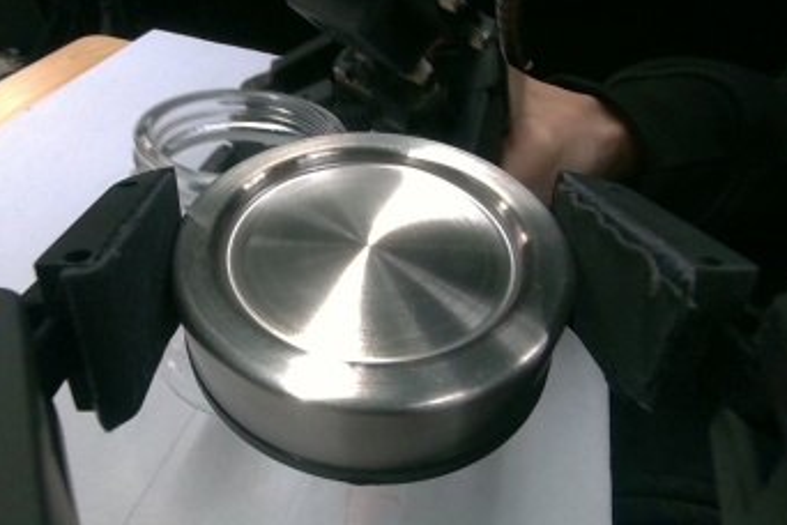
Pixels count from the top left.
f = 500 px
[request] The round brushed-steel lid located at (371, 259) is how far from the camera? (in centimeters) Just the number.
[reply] 9.6
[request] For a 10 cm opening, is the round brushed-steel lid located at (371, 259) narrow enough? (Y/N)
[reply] Y
